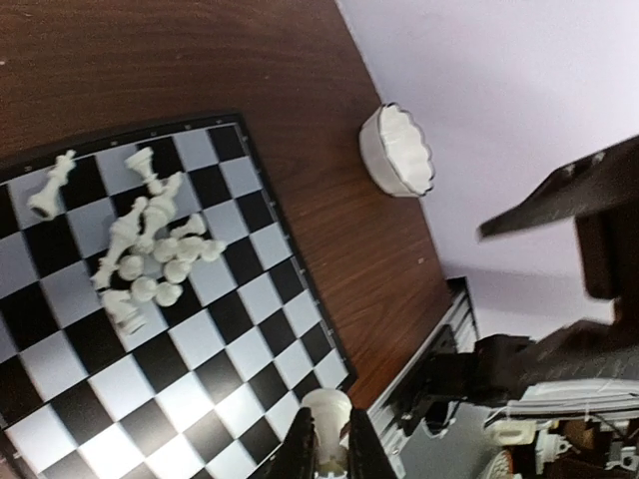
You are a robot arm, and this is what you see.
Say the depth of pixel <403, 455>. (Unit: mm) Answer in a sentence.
The depth of pixel <403, 455> is 373 mm.

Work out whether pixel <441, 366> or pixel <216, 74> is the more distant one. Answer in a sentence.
Comparing pixel <441, 366> with pixel <216, 74>, the object at greater depth is pixel <441, 366>.

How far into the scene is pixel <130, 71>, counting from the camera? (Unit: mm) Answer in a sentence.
Measured from the camera, pixel <130, 71> is 220 mm away.

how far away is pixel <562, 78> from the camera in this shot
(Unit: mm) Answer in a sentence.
The distance from the camera to pixel <562, 78> is 378 mm.

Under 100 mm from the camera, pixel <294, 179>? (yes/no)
no

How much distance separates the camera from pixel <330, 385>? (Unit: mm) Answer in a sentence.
The distance from the camera to pixel <330, 385> is 293 mm.

